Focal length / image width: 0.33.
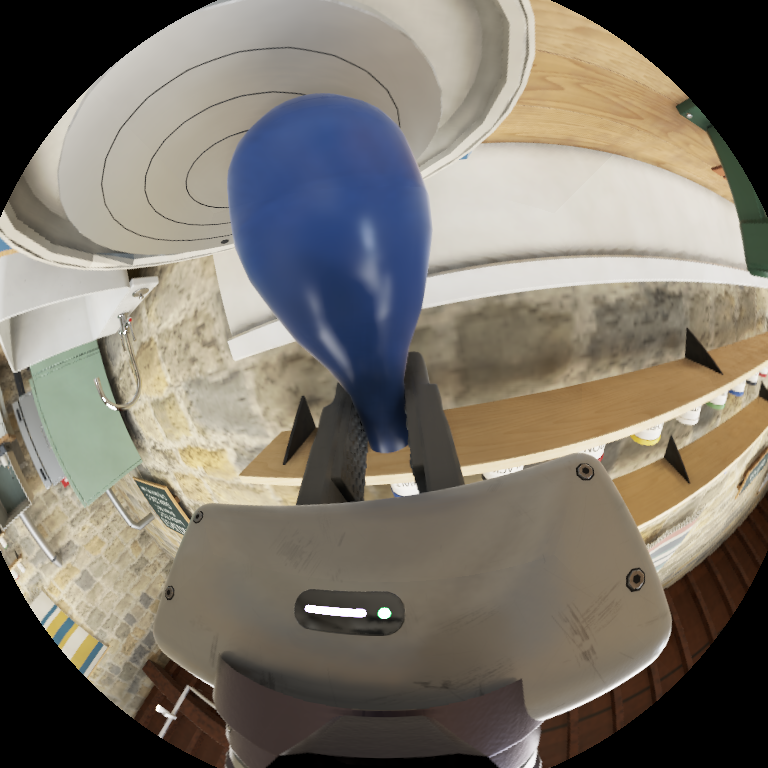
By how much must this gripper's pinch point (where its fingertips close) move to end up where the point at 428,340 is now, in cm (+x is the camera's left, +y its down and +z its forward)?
(-9.5, -8.1, 38.5)

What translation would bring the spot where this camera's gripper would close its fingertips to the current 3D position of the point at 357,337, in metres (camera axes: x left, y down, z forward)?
(0.008, -0.002, -0.073)

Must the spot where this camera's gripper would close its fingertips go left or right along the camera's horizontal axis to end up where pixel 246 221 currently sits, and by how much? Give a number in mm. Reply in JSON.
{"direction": "left", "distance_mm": 39}

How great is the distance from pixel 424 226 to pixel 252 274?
0.055 m

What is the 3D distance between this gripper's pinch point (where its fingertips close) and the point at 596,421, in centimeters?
40.4

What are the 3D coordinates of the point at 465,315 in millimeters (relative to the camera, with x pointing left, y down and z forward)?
(-171, -144, 498)

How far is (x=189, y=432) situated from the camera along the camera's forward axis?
0.820 metres

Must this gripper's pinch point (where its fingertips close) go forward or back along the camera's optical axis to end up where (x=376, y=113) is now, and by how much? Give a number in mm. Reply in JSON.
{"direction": "back", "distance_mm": 100}

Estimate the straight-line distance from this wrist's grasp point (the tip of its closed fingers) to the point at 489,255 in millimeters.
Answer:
399

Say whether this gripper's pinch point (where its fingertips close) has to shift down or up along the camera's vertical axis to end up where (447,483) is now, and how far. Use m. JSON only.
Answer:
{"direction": "down", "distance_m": 0.037}

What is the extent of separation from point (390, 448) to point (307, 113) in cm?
12.1

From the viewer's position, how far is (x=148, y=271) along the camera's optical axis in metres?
0.605

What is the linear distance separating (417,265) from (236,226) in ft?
0.191

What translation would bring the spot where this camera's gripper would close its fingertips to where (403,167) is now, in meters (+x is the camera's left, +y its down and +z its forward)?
(-0.005, -0.051, -0.092)

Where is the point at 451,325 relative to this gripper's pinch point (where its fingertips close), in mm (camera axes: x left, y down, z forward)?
(-143, -112, 366)

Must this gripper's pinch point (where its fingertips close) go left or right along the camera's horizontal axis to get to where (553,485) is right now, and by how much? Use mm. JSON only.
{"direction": "right", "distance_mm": 31}

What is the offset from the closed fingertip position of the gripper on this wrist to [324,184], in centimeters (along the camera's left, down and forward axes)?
(1.5, -3.6, -9.9)

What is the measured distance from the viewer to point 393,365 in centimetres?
8.6

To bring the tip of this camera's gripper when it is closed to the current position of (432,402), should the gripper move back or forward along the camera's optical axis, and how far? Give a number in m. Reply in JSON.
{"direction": "back", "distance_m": 0.058}

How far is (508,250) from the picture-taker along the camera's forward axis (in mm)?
393
